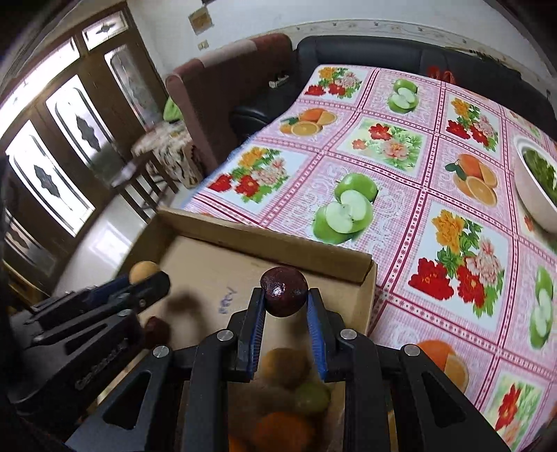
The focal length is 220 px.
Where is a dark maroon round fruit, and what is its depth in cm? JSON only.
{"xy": [284, 291], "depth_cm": 11.1}
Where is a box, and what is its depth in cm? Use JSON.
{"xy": [279, 243], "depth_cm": 14.7}
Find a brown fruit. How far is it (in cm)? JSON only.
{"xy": [284, 365], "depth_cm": 11.0}
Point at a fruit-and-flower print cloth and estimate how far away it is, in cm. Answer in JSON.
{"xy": [383, 167], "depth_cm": 20.7}
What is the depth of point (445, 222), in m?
0.16
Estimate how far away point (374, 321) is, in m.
0.14
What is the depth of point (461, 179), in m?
0.17
